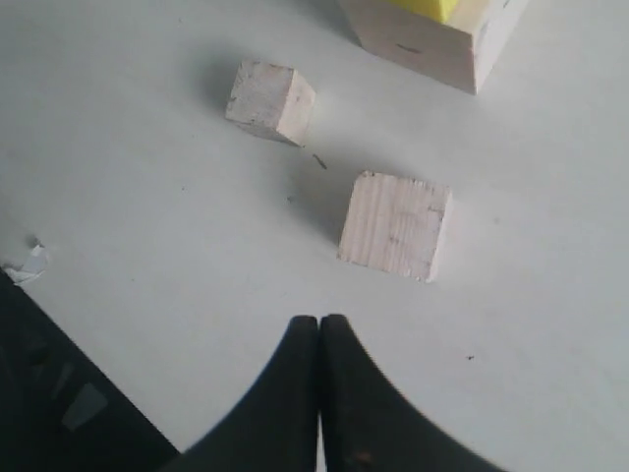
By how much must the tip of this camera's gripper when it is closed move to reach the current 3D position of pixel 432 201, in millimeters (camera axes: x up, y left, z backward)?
(42, -60, -129)

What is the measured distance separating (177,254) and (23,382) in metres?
0.212

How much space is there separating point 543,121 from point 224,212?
214 mm

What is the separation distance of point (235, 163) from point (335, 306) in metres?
0.125

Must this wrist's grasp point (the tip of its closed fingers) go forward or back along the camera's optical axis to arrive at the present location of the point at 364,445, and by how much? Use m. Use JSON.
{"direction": "back", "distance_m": 0.054}

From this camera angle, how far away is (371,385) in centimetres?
8.4

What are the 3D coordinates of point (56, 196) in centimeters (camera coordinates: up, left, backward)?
(1.7, 21.3, -40.7)

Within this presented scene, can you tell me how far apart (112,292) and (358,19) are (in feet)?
0.873

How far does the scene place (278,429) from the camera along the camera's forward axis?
0.233ft

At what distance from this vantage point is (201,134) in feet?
1.192

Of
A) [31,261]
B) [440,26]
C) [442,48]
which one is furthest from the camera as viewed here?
[31,261]

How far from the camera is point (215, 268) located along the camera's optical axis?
13.57 inches

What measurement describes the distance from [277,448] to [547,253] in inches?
9.74

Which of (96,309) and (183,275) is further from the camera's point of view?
(96,309)

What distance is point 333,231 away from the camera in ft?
1.042

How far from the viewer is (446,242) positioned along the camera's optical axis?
29.2 centimetres

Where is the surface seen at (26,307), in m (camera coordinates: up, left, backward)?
(-0.077, 0.244, -0.417)

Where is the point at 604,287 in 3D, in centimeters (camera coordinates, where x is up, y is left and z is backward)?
(-3.8, -15.6, -26.1)

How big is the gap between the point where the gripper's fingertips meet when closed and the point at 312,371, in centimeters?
2.9

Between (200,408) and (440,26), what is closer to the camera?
(440,26)

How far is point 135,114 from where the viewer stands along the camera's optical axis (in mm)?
388

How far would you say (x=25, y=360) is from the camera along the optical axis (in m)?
0.435

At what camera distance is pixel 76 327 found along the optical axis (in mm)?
382

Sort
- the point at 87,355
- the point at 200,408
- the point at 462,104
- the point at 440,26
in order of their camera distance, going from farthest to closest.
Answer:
the point at 87,355
the point at 200,408
the point at 462,104
the point at 440,26

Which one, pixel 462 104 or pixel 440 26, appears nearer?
pixel 440 26

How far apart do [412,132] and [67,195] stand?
285 mm

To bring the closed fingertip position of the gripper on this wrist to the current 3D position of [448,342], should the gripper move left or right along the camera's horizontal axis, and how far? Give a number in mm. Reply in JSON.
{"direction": "right", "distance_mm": 78}
